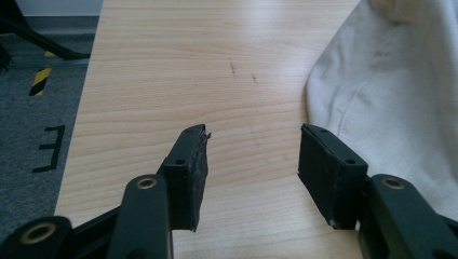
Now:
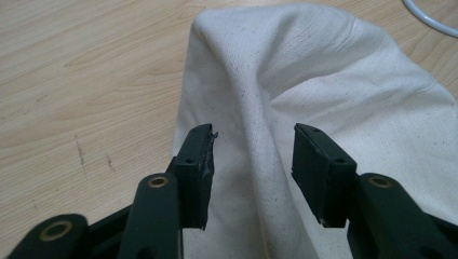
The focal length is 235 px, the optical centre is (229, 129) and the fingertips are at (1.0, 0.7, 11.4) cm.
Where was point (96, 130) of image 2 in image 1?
[246, 59]
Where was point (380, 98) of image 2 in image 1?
out of view
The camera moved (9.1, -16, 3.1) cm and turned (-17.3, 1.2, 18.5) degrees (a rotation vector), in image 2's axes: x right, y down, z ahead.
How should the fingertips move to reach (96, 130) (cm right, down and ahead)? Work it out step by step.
Same point in image 1: (246, 59)
Lens distortion: small
Corrected for the turn = (246, 59) rotated by (17.3, -1.2, -18.5) degrees = (204, -29)
Disparity in y = -29 − 130 = -159 px
Pixels from centre = -29 − 129 = -158 px
Depth = (focal length × move down − pixels from centre × move ahead) / disparity = (235 × (-16) − (-158) × 3.1) / (-159) = (-3760 − (-489.8)) / (-159) = -3270.2 / (-159) = 20.6 cm
Right of the camera = (x − centre x) × depth / focal length = (96 − 229) × 20.6 / 235 = -11.7 cm
Down from the camera = (y − centre y) × depth / focal length = (130 − 129) × 20.6 / 235 = 0.1 cm
From the fingertips = (right, down, depth) − fingertips = (-11.7, 0.1, 20.6) − (1.0, 0.7, 11.4) = (-12.7, -0.6, 9.2) cm
Would the fingertips close on that exact spot? no
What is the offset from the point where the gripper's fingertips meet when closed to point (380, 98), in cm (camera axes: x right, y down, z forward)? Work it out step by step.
Same point in image 1: out of view, so can't triangulate
Estimated depth ≈ 14.6 cm
Right of the camera = (x − centre x) × depth / focal length = (380 − 229) × 14.6 / 235 = 9.4 cm
Down from the camera = (y − centre y) × depth / focal length = (98 − 129) × 14.6 / 235 = -1.9 cm
From the fingertips = (right, down, depth) − fingertips = (9.4, -1.9, 14.6) − (1.0, 0.7, 11.4) = (8.4, -2.6, 3.2) cm
Would the fingertips close on that exact spot? no
